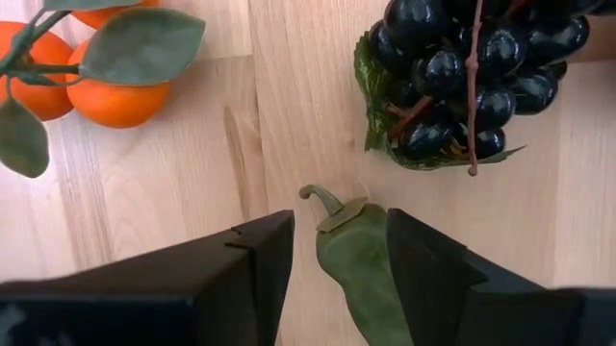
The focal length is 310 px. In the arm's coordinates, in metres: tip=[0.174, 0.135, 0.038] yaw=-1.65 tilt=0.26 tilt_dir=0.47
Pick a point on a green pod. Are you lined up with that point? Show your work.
Green pod: at (351, 255)
Going straight down, the gripper lands at: (342, 202)
Gap right in the image ≈ 0.005 m
Gap up in the image ≈ -0.019 m
Image right, in the arm's axes = (cos(yaw), sin(yaw)) = (cos(-1.65), sin(-1.65)) = (-0.079, -0.997)
Image up, in the arm's axes = (-sin(yaw), cos(yaw)) = (0.997, -0.079)
Move = gap right * image right + gap up * image up = 0.005 * (-0.079, -0.997) + (-0.019) * (0.997, -0.079) = (-0.019, -0.003) m
New position = tip + move = (0.174, 0.135) + (-0.019, -0.003) = (0.155, 0.132) m
Distance to move = sqrt((-0.019)^2 + (-0.003)^2) = 0.019 m
Lined up (within 0.02 m)? 0.019 < 0.02, so yes
